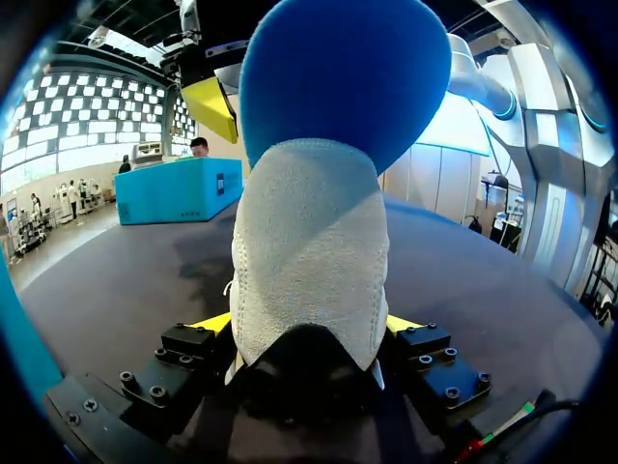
From the viewpoint of this photo, pixel (200, 182) is 381 millimetres away.
Looking at pixel (139, 268) and pixel (423, 227), the camera sits closer to pixel (139, 268).
Pixel (200, 182) lies at a distance from pixel (139, 268) of about 235 millimetres.
From where the picture was taken, pixel (303, 253) is about 71 millimetres away.
Measured from the camera, the closer of pixel (224, 268) and pixel (156, 145) is pixel (224, 268).
Measured from the camera, pixel (241, 320) is 73 millimetres away.
